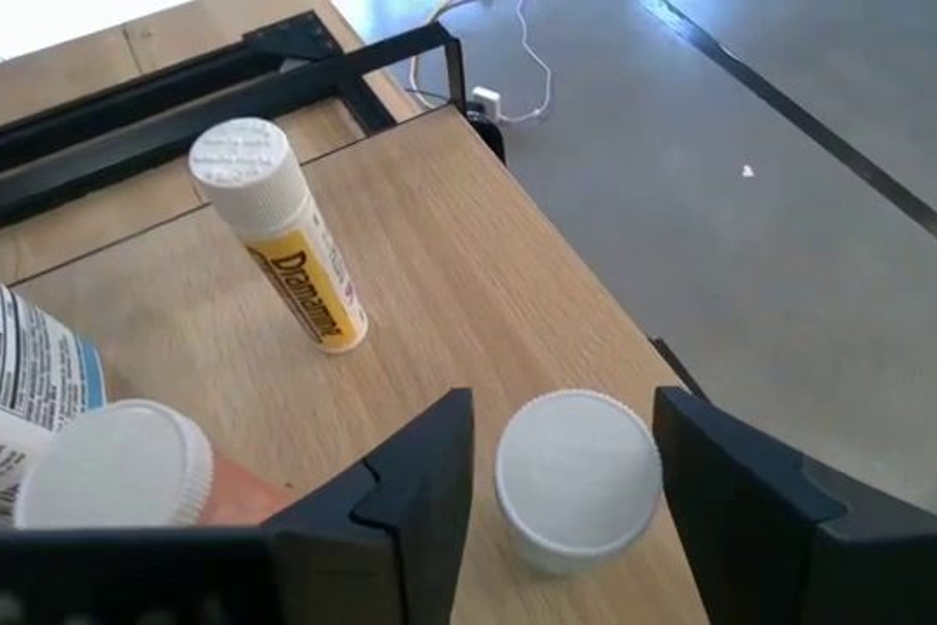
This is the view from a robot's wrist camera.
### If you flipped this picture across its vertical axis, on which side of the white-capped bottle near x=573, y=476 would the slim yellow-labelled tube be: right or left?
Right.

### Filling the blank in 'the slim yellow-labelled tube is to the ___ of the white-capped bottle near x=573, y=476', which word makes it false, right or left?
Right.

